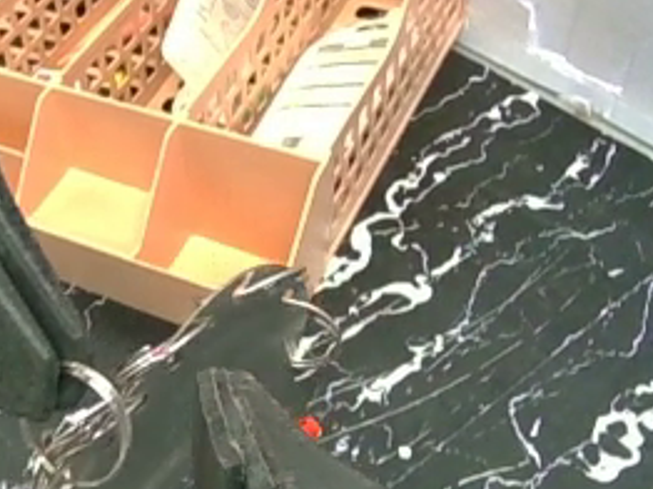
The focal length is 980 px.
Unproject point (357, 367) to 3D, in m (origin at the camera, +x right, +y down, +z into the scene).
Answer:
(0.015, 0.064, 0.518)

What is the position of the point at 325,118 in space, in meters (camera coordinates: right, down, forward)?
(-0.002, -0.073, 0.583)

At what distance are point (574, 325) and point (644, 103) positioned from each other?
0.592 ft

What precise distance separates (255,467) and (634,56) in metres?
0.59

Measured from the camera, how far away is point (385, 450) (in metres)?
0.48

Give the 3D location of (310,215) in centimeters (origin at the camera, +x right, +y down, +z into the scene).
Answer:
(-0.9, -1.4, 49.7)

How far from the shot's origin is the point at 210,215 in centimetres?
55.4

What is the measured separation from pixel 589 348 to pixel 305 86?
0.744ft

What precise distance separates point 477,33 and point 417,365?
28.3 cm

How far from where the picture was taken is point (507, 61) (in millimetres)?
695

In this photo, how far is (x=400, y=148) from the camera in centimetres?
63.2

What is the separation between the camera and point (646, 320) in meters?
0.55

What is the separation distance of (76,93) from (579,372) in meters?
0.30

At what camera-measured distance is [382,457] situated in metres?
0.48

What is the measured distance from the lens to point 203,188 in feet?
1.76

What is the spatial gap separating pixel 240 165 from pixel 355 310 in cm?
10.2

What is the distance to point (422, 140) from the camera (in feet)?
2.09

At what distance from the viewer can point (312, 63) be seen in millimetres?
638
